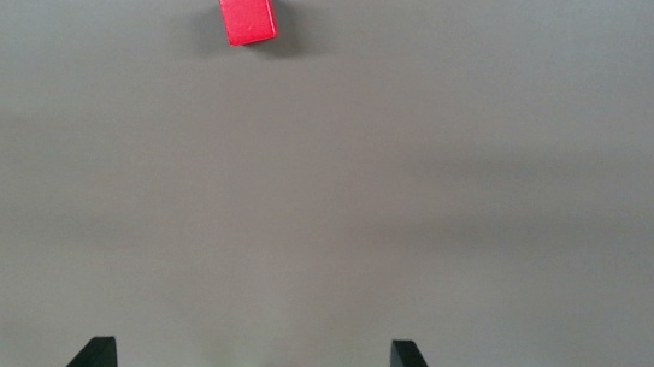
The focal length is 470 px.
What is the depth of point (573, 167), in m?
0.594
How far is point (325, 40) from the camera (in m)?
0.560
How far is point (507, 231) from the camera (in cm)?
62.4
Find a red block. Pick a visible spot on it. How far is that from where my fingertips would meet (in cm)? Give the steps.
Where the fingertips would meet: pixel (259, 352), depth ≈ 16.4 cm
Red block: pixel (247, 11), depth ≈ 49.1 cm
Forward = object depth − fingertip depth = 49.1 − 16.4 = 32.7 cm
Right of the fingertips ≈ -3.4 cm
Down from the fingertips ≈ -24.0 cm
Straight-line distance = √(forward² + right² + down²) = √(32.7² + (-3.4)² + (-24.0)²) = 40.7 cm
